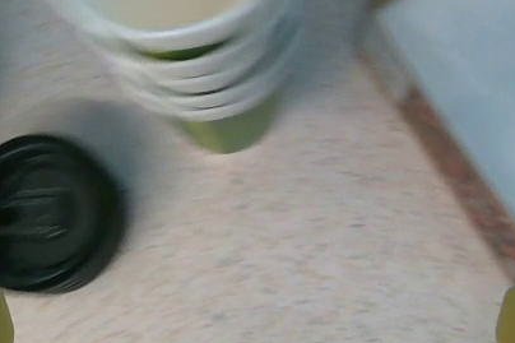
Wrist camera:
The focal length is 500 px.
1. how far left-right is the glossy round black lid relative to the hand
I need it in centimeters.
12 centimeters to the left
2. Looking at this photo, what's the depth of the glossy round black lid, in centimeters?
~29 centimeters
